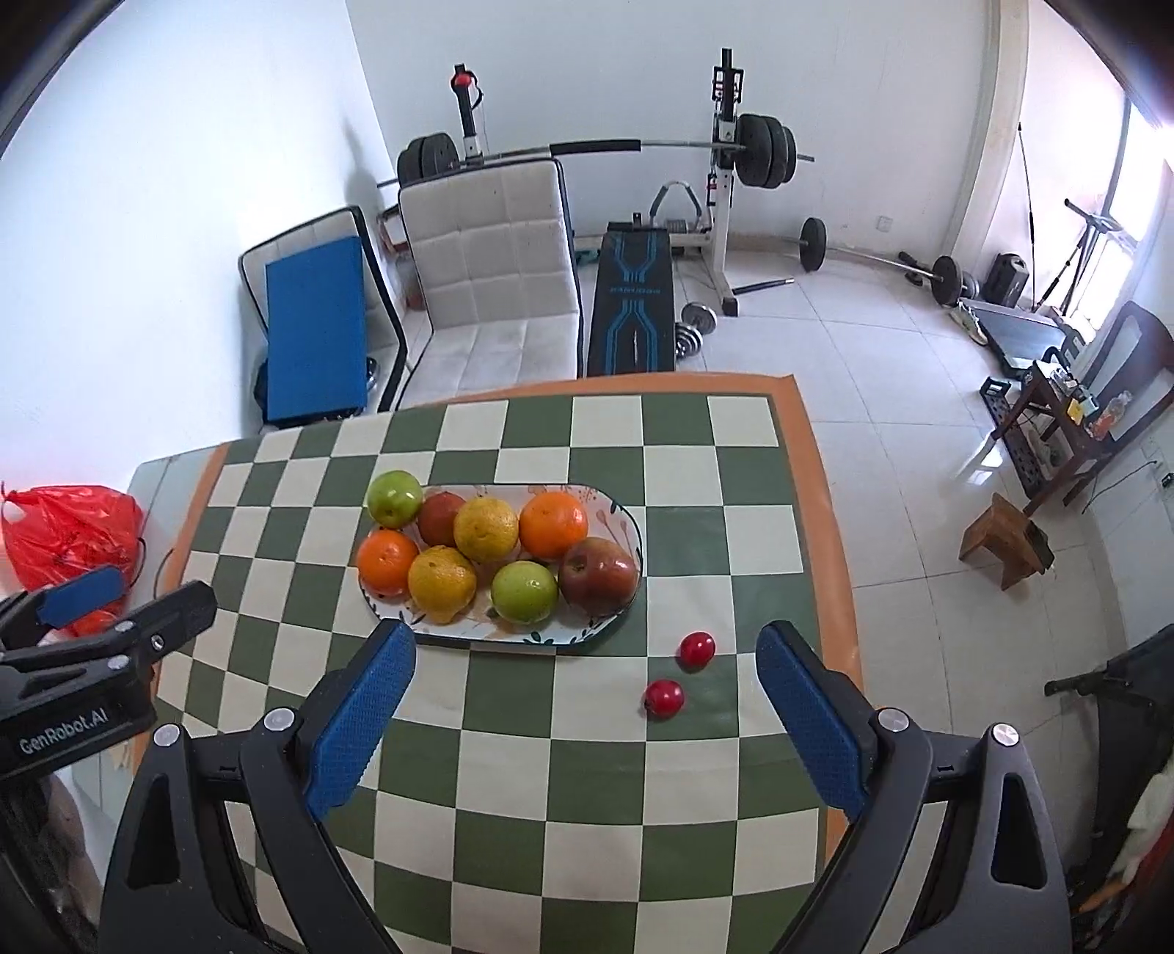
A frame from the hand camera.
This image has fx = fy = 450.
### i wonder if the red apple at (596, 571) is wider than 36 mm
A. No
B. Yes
B

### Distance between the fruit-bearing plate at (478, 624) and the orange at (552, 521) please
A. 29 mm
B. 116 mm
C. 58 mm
B

